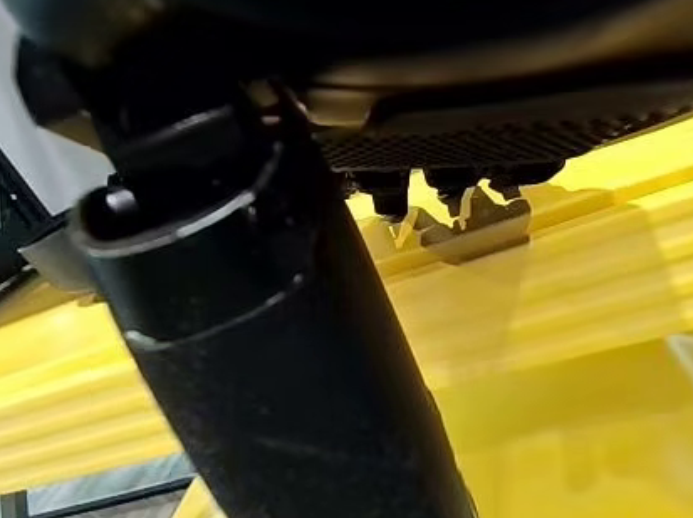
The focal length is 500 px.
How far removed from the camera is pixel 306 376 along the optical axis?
58 millimetres

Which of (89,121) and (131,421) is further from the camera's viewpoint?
(131,421)

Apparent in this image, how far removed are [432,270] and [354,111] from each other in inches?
3.92

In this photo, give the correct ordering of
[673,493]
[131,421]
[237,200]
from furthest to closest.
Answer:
[673,493], [131,421], [237,200]

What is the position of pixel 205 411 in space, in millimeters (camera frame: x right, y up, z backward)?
(-15, -17, -59)

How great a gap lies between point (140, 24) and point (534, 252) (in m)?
0.120

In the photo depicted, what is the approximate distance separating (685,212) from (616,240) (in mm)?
18

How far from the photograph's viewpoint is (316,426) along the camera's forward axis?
0.195 ft

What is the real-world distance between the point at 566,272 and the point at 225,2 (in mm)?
123

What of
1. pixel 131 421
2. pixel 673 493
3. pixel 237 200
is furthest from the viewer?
pixel 673 493

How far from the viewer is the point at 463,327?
0.524 ft

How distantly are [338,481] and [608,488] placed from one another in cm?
45.9

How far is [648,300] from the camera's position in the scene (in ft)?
0.460

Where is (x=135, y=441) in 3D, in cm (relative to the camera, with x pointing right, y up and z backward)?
(-8.7, -7.8, -22.4)

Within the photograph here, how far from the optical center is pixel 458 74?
0.055 metres

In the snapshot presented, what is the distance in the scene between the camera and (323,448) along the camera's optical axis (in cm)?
6.0

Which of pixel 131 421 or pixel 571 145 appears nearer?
pixel 571 145

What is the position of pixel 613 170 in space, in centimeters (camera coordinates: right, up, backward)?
(8.2, 2.8, -14.9)

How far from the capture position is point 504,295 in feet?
0.498

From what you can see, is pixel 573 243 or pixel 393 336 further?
pixel 573 243

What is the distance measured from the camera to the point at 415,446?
0.062 meters

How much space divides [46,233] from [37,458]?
12.3 cm

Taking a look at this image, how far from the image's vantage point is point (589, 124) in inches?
2.47
